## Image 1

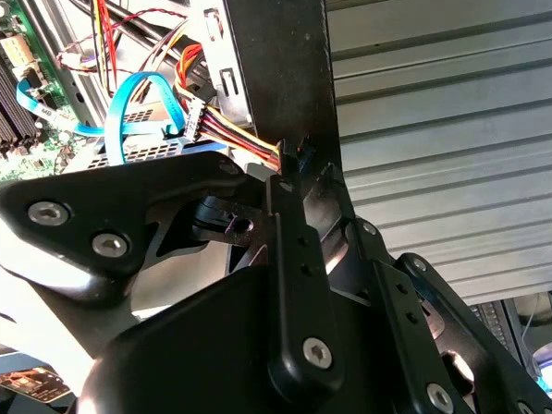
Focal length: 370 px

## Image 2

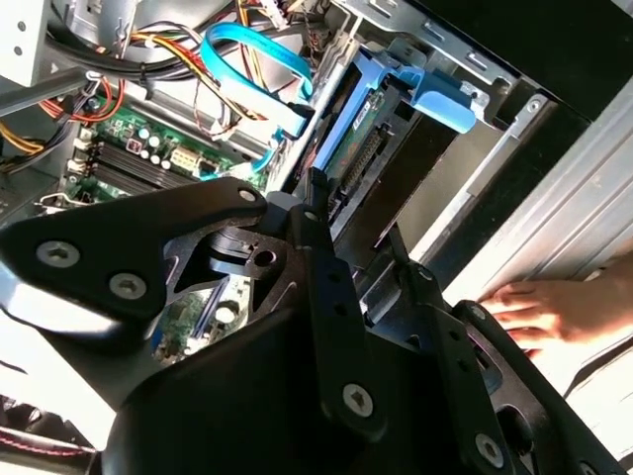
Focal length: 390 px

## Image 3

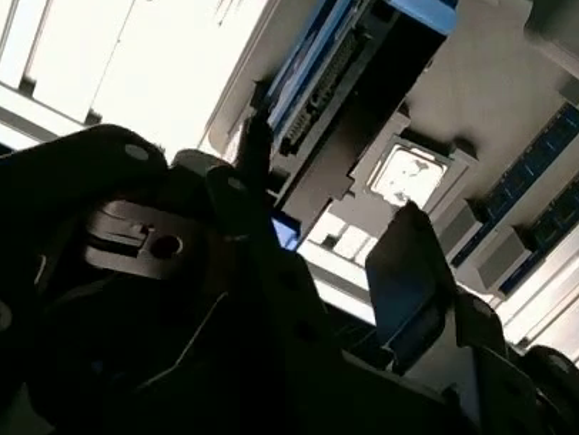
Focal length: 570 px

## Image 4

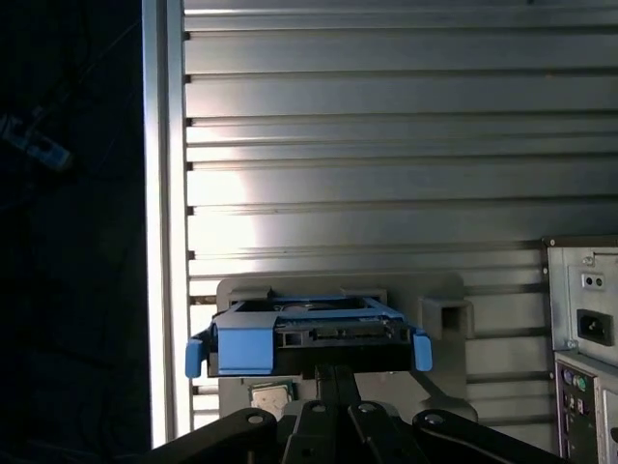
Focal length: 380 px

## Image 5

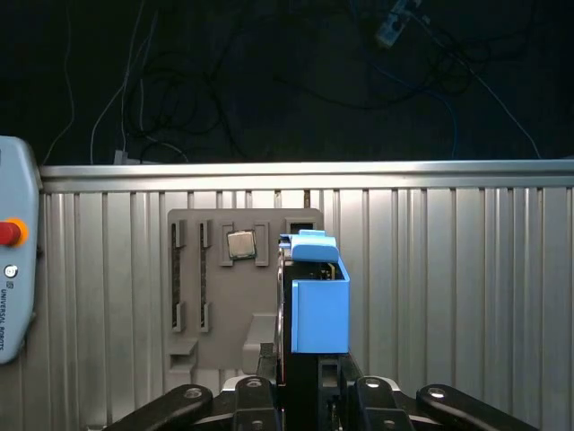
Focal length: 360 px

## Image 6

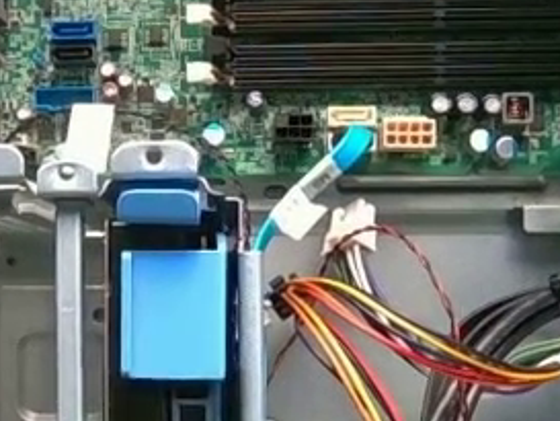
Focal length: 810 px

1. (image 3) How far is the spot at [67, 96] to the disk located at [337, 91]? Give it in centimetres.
The spot at [67, 96] and the disk located at [337, 91] sit about 21.7 cm from each other.
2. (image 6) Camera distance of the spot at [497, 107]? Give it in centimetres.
The spot at [497, 107] has a depth from the camera of 30.5 cm.
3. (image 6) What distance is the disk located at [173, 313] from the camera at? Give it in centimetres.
From the lens, the disk located at [173, 313] is about 16.1 cm away.
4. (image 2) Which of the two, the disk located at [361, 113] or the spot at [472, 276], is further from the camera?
Out of the disk located at [361, 113] and the spot at [472, 276], the one further from the camera is the spot at [472, 276].
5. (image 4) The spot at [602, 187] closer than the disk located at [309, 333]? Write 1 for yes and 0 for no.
0
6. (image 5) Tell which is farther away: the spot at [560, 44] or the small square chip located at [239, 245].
Between the spot at [560, 44] and the small square chip located at [239, 245], the more distant from the lens is the spot at [560, 44].
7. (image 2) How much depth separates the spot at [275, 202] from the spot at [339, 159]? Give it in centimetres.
The depth of the spot at [339, 159] exceeds that of the spot at [275, 202] by 2.5 cm.
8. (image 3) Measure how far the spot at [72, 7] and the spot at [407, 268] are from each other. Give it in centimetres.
The distance from the spot at [72, 7] to the spot at [407, 268] is 24.3 cm.
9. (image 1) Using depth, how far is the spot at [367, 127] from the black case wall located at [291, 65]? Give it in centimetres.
The direct distance between the spot at [367, 127] and the black case wall located at [291, 65] works out to 22.5 cm.
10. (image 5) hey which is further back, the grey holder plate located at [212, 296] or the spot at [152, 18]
Of the grey holder plate located at [212, 296] and the spot at [152, 18], the more remote from the camera is the spot at [152, 18].
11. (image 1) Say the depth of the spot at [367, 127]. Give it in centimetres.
Measured from the camera, the spot at [367, 127] is 35.0 cm away.
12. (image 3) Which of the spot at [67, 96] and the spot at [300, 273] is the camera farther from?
Of the spot at [67, 96] and the spot at [300, 273], the more distant from the viewpoint is the spot at [67, 96].
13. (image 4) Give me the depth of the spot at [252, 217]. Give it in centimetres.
The spot at [252, 217] is at a depth of 34.2 cm.
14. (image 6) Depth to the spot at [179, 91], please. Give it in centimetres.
The range from the camera to the spot at [179, 91] is 30.4 cm.
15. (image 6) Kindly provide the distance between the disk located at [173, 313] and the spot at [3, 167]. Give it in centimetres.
From the disk located at [173, 313] to the spot at [3, 167] it is 4.5 cm.
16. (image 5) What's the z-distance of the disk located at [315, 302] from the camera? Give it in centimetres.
The disk located at [315, 302] has a depth from the camera of 11.8 cm.
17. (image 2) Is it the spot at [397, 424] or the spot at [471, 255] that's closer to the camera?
Looking at the spot at [397, 424] and the spot at [471, 255], the camera sits closer to the spot at [397, 424].
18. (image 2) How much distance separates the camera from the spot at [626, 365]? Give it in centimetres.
Seen from the camera, the spot at [626, 365] lies at a depth of 44.1 cm.
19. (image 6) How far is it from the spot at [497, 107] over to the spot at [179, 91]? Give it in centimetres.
The 3D distance between the spot at [497, 107] and the spot at [179, 91] comes to 11.4 cm.
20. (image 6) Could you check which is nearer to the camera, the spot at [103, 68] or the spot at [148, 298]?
Weighing the spot at [103, 68] against the spot at [148, 298] for camera distance, the nearer is the spot at [148, 298].
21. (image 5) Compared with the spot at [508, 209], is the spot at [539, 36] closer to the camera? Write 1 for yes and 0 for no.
0
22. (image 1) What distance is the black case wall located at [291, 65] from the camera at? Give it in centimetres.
The black case wall located at [291, 65] lies at roughly 14.1 cm from the camera.
